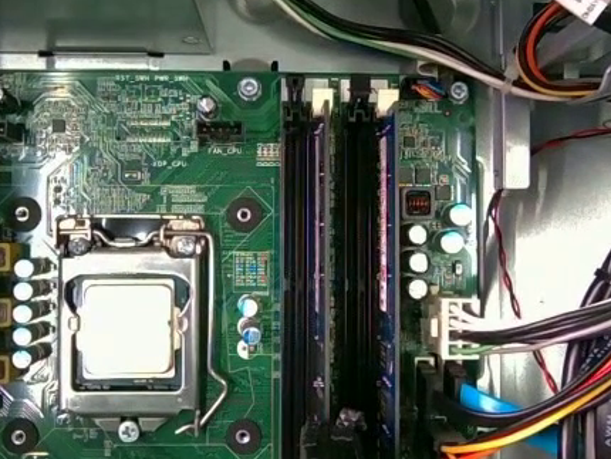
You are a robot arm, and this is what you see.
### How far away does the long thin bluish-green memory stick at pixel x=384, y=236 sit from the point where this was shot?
About 176 mm

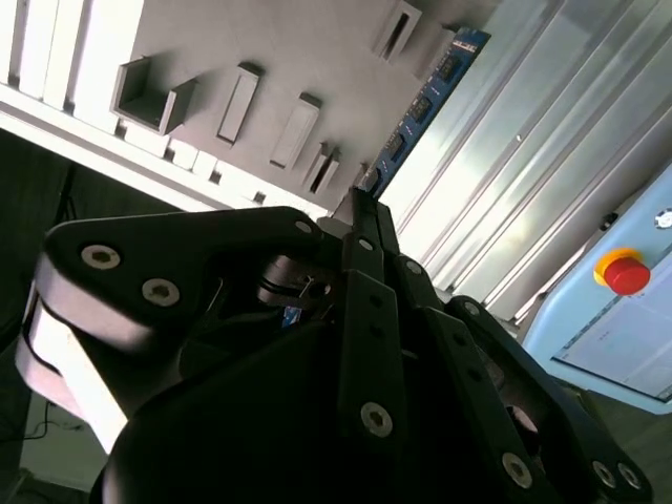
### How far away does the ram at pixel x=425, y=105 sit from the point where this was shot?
About 159 mm

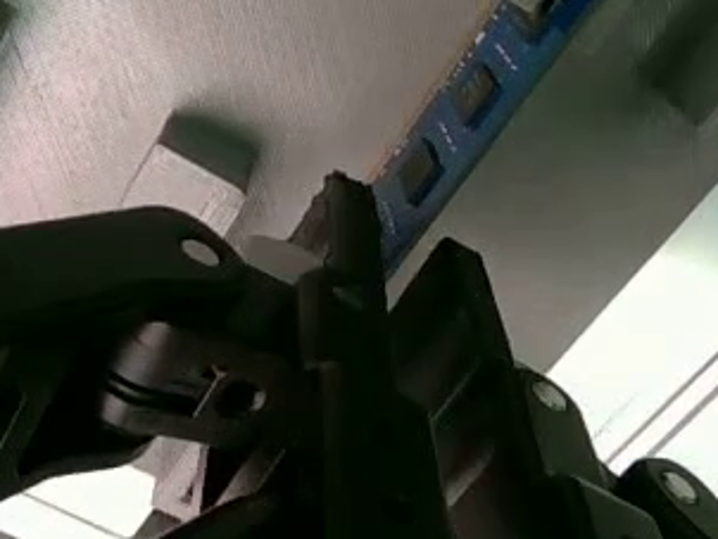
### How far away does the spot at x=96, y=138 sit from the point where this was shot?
About 165 mm

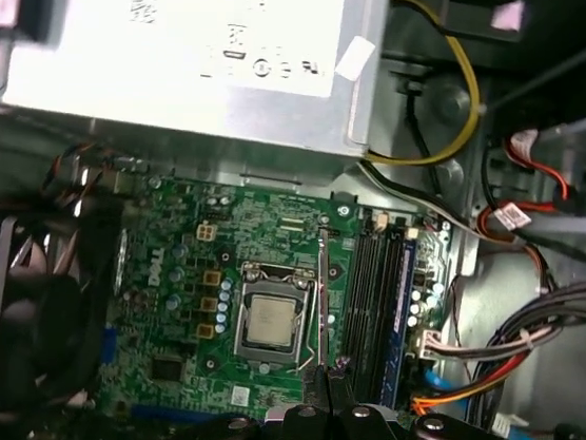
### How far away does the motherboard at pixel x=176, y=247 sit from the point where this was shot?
About 287 mm

